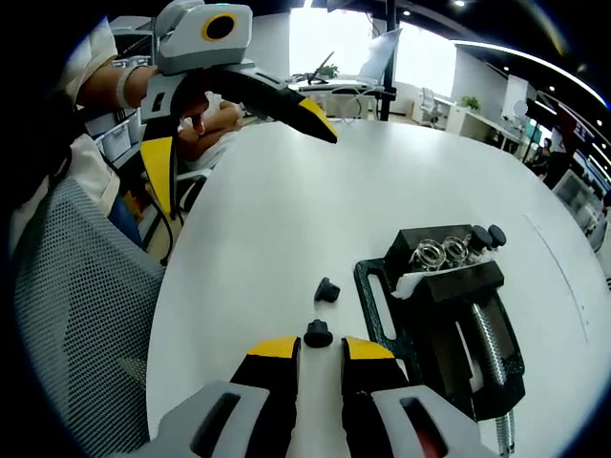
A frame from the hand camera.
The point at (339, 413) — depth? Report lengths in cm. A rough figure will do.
approximately 9 cm

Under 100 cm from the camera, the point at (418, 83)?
no

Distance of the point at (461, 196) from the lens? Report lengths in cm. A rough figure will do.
approximately 25 cm

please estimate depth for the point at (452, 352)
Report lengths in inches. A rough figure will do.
approximately 3 in

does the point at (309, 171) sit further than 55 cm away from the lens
no

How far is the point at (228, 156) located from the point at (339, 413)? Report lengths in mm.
approximately 407 mm

